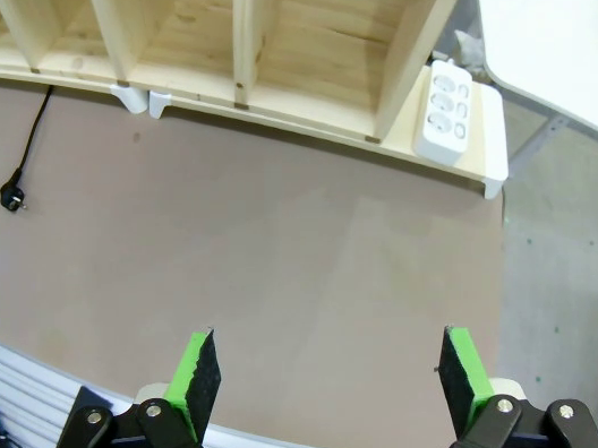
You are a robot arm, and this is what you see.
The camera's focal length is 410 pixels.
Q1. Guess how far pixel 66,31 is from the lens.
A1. 582 millimeters.

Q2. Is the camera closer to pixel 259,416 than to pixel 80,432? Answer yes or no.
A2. No.

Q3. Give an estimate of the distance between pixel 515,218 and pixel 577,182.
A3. 556 millimeters.

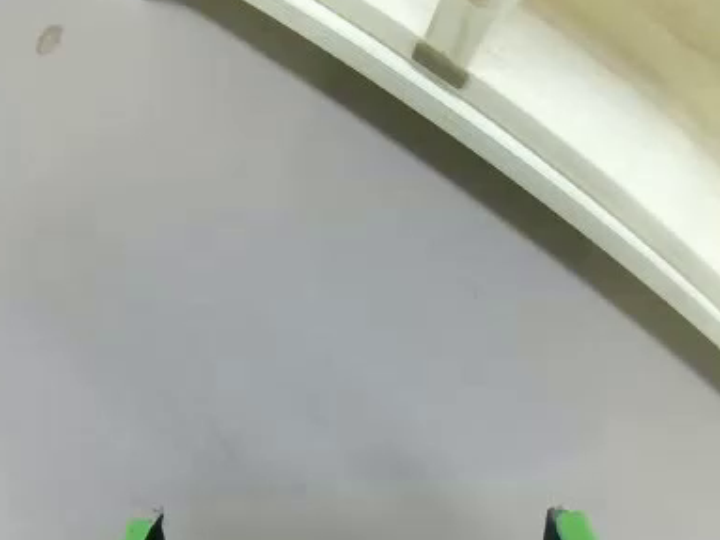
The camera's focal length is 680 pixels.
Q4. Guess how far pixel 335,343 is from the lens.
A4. 257 millimeters.

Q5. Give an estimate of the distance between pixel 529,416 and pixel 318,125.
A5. 146 millimeters.

